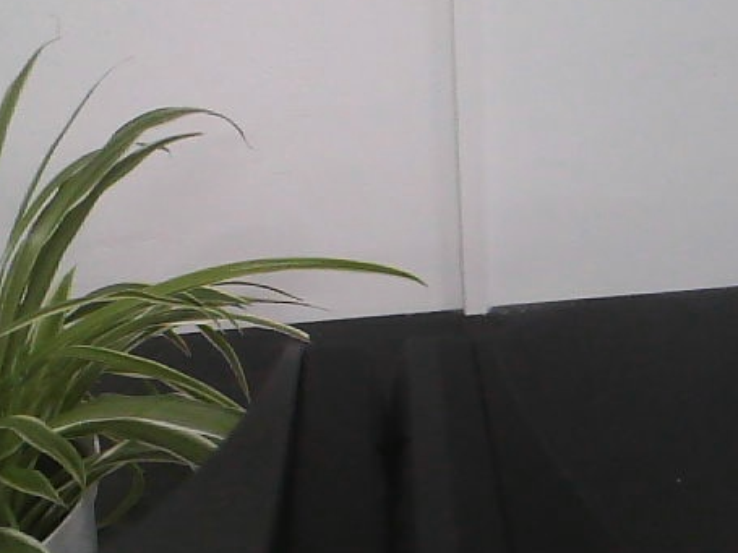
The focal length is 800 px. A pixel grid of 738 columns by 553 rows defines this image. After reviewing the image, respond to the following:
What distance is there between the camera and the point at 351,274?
33.31 inches

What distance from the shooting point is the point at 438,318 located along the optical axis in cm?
86.0

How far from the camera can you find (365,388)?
0.106m

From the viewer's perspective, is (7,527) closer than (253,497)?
No

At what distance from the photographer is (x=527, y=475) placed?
0.287 ft

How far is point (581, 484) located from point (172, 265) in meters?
0.452

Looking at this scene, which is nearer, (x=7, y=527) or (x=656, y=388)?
(x=7, y=527)

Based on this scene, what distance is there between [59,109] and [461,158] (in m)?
0.390

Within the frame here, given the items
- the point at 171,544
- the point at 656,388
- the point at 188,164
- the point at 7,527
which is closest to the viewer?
the point at 171,544

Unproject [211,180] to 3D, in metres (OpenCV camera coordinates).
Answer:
(-0.156, -0.095, 0.791)

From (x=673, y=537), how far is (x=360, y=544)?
1.839ft

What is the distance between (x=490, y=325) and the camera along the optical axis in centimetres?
84.0

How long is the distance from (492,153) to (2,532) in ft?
1.825

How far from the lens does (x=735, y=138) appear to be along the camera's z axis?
0.798 metres

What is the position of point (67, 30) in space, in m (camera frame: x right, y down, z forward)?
(-0.275, -0.225, 0.719)

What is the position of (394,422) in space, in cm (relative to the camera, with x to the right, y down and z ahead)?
(0.3, 1.8, 9.9)

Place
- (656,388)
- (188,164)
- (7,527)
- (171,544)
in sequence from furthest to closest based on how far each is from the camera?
(188,164) > (656,388) > (7,527) > (171,544)

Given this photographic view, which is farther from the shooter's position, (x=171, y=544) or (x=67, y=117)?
(x=67, y=117)

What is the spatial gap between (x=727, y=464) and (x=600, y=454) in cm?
9.5

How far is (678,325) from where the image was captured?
2.677 ft

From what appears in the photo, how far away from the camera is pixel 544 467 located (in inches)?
3.51

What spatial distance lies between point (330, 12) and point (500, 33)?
163 millimetres

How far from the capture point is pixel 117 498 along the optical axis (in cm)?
65.6
